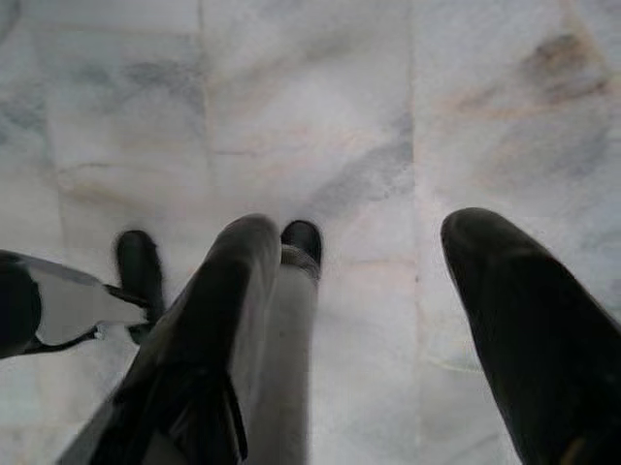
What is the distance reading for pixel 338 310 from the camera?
634mm

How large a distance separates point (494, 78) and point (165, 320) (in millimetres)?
633

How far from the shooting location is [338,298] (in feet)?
2.074

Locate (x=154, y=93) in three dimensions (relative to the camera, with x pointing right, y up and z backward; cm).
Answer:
(-24.9, 21.3, -62.7)

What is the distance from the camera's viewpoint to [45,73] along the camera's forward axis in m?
0.642

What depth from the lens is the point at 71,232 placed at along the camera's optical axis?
0.662m

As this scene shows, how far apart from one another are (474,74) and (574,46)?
0.475 ft

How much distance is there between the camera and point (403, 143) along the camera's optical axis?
0.601 metres

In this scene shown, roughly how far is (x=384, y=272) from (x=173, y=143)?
396mm

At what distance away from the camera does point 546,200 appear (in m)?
0.600

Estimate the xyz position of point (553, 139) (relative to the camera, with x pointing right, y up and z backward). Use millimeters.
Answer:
(365, 130, -588)

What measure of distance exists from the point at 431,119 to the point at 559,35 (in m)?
0.215

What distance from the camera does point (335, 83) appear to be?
1.968 feet

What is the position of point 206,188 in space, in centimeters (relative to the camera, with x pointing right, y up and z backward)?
(-16.7, 6.1, -63.2)

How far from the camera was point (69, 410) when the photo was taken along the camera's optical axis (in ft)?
2.264

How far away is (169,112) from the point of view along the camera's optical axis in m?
0.627

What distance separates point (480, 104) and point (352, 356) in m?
0.440

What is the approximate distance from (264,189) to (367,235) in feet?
0.584
